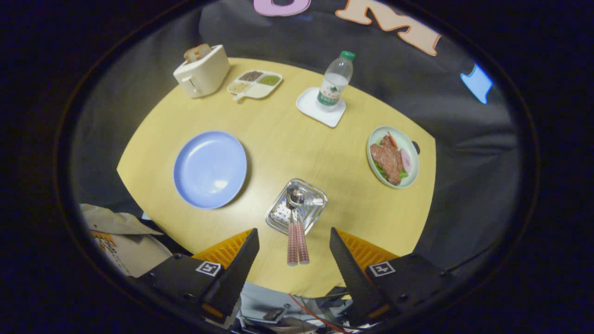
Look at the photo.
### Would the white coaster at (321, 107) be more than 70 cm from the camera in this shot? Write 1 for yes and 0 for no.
0

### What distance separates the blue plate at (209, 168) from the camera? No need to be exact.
Looks like 34 cm.

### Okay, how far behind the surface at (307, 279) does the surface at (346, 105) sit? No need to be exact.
It's 12 cm farther away.

